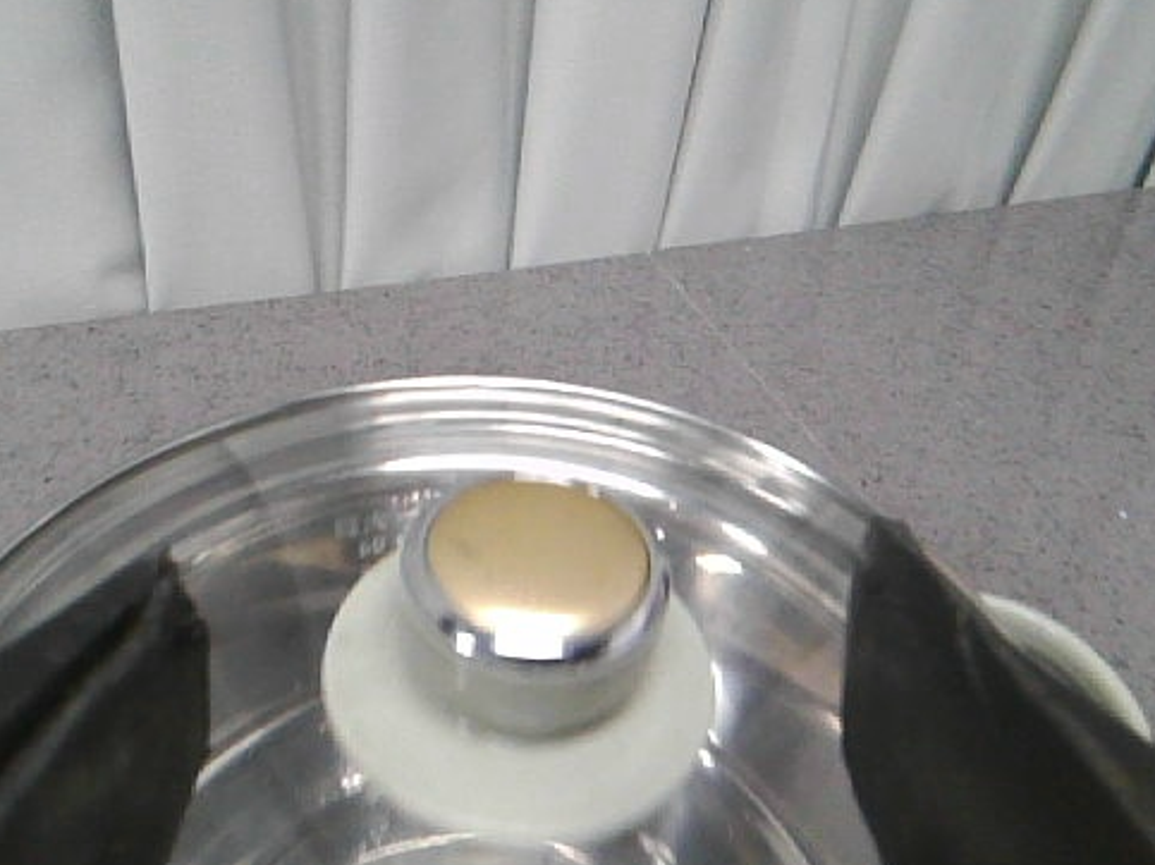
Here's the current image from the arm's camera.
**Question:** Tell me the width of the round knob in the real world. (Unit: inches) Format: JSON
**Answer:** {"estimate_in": 1.7}

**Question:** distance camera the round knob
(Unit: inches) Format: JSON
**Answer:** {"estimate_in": 7.4}

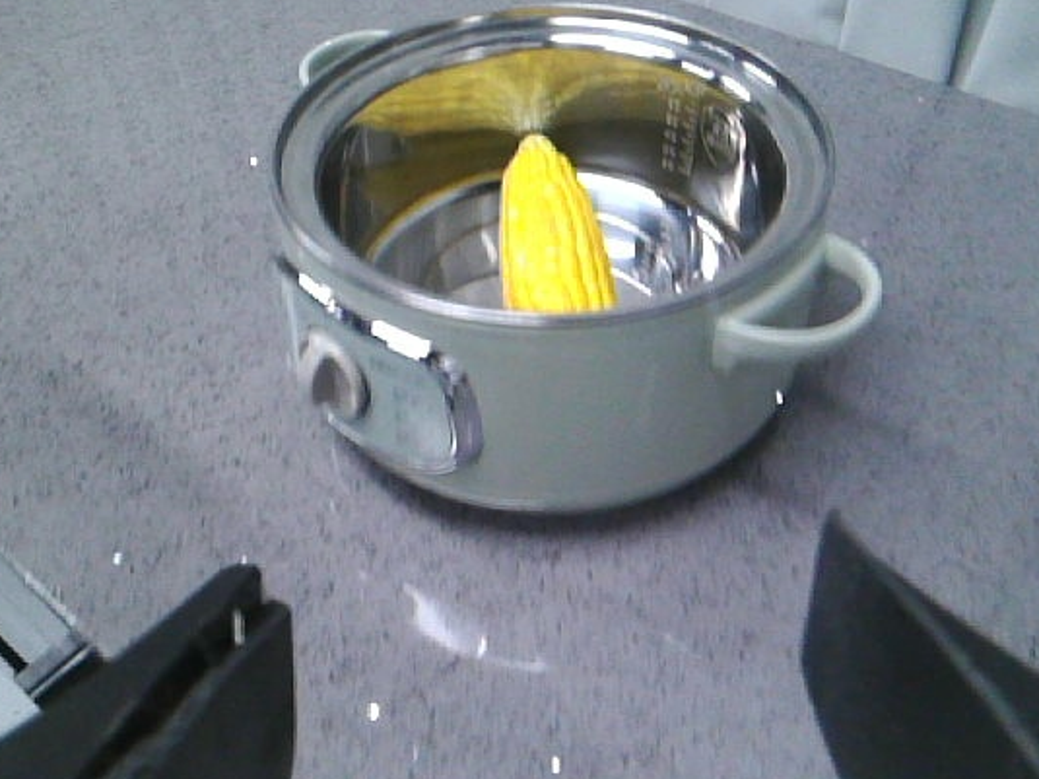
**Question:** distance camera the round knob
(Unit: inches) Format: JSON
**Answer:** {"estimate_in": 14.8}

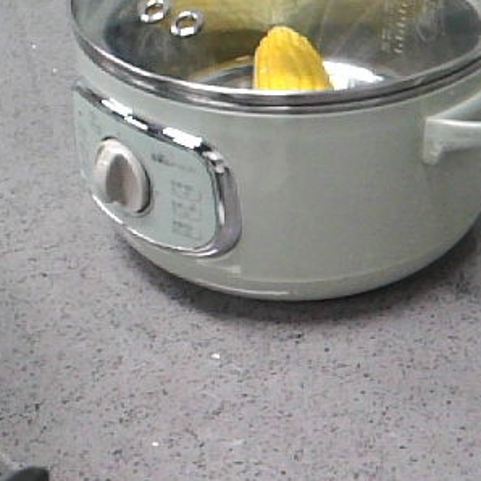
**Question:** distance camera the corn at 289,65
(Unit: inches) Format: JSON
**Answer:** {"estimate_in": 18.5}

